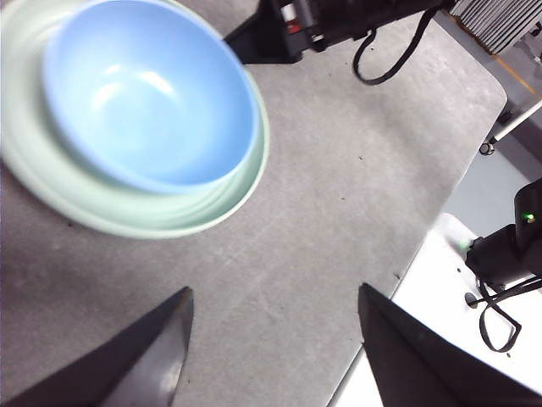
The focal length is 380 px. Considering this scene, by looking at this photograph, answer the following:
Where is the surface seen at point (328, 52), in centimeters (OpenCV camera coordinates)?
(7.9, -23.7, 60.1)

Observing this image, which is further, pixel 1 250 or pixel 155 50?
pixel 155 50

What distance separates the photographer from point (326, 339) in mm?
359

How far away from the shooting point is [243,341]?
32.5cm

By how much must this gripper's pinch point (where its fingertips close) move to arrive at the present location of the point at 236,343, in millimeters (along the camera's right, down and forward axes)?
(-35, 87, 198)

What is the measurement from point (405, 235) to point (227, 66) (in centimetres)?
29.0

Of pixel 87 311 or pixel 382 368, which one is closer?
pixel 382 368

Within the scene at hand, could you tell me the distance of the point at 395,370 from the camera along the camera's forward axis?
0.09 meters

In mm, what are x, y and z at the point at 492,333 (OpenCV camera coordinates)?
(251, 151, 451)

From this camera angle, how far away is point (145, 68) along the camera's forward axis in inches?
12.67

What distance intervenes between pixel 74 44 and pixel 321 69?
375mm

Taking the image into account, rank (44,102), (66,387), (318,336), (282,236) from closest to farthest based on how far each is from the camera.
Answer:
(66,387) < (44,102) < (318,336) < (282,236)

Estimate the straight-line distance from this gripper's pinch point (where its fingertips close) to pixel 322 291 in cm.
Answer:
26.9

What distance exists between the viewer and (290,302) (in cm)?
36.1

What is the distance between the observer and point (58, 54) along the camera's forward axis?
26.2cm

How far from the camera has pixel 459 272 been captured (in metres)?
0.47

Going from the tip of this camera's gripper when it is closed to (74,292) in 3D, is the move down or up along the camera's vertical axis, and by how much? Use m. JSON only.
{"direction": "down", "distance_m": 0.036}

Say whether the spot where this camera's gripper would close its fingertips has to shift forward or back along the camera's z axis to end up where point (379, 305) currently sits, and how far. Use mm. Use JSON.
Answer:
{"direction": "back", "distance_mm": 20}

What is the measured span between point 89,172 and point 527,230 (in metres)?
0.42

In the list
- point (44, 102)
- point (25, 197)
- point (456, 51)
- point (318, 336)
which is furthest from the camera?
point (456, 51)

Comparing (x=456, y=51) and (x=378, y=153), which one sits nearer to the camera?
(x=378, y=153)

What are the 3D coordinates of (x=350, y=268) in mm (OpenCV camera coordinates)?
(78, 69, 412)

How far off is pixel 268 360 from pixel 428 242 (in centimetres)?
26.5

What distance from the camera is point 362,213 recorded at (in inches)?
18.15

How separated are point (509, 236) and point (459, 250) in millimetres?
65

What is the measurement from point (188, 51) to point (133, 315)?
0.22 meters

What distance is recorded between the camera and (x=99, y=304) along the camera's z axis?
0.29 m
